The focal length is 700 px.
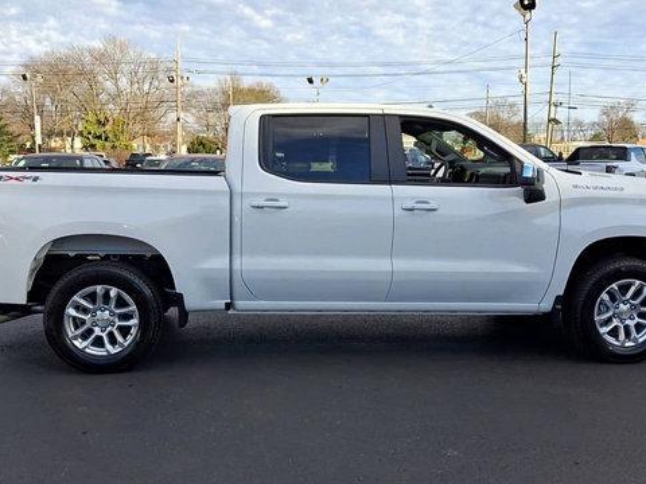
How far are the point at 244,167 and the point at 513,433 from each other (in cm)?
258

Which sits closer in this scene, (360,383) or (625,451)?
(625,451)

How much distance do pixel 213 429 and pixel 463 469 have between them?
1476 mm

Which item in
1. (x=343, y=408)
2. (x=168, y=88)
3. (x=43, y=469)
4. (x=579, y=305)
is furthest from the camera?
(x=168, y=88)

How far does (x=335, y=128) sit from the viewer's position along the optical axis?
210 inches

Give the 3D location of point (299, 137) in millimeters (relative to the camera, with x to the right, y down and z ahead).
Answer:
(-177, -783, 5292)

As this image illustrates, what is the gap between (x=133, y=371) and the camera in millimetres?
5264

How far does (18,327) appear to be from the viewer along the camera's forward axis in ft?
21.7

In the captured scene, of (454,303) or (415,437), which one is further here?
(454,303)

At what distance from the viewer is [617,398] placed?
4.71 m

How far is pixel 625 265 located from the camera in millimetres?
5380

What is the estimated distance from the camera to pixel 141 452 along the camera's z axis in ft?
12.6

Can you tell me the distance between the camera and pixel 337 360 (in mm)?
5555

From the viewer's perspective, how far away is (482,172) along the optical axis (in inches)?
214

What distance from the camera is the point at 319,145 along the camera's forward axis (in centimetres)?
527

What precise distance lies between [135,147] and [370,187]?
76058mm

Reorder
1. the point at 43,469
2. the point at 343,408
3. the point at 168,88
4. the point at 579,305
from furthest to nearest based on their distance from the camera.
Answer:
1. the point at 168,88
2. the point at 579,305
3. the point at 343,408
4. the point at 43,469

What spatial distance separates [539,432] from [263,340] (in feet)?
8.94

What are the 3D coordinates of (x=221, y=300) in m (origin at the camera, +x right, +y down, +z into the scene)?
(-0.75, 0.43, 5.20)

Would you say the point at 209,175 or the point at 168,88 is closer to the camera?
the point at 209,175

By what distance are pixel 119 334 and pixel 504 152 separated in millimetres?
3190

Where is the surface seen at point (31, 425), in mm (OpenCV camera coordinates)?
(-1750, 1103, 4228)

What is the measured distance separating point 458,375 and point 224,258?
6.30 feet
